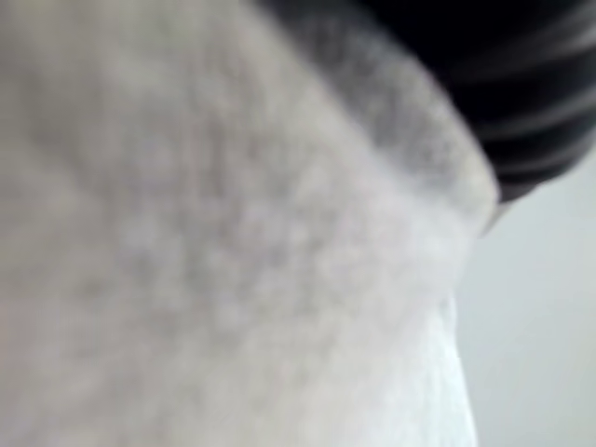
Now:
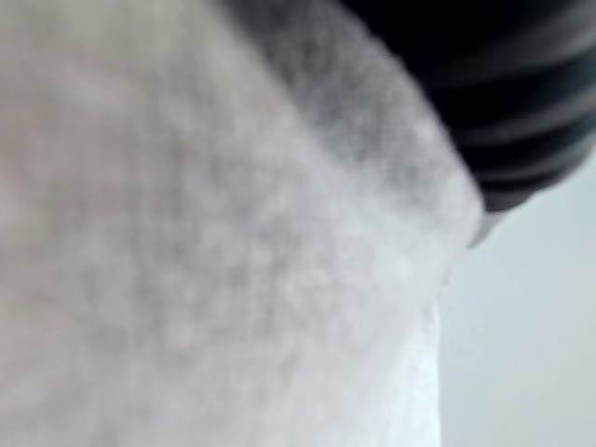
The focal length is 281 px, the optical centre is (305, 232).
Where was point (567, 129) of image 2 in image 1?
on the gripper
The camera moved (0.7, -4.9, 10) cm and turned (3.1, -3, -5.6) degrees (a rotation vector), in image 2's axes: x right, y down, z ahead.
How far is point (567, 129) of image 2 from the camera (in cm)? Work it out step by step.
Same point in image 1: it moves with the camera, so can't triangulate
Estimated depth ≈ 6.5 cm
